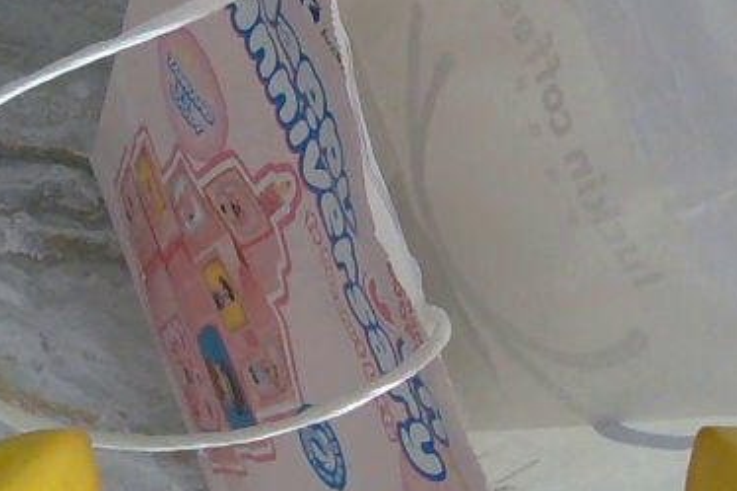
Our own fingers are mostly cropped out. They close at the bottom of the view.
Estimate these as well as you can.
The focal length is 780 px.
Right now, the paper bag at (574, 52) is 18.6 cm from the gripper tips.
